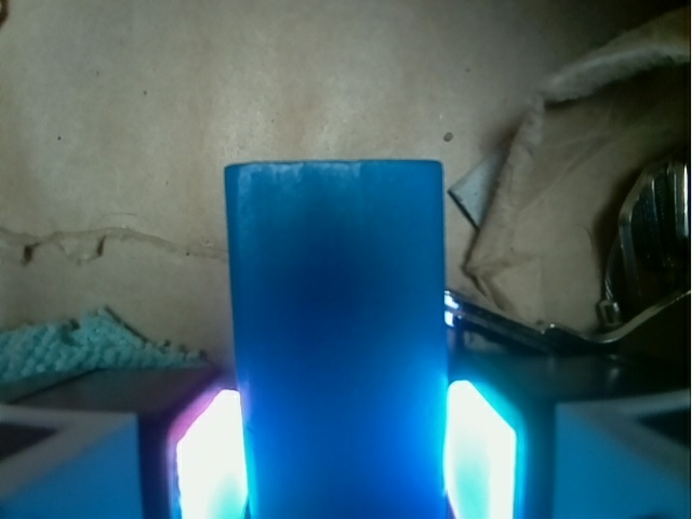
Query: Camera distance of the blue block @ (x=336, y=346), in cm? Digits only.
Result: 5
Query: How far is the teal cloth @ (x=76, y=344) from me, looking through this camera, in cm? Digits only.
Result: 6
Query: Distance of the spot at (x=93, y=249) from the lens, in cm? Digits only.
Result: 6
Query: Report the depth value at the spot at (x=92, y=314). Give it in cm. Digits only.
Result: 6
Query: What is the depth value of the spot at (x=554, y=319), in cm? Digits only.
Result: 6
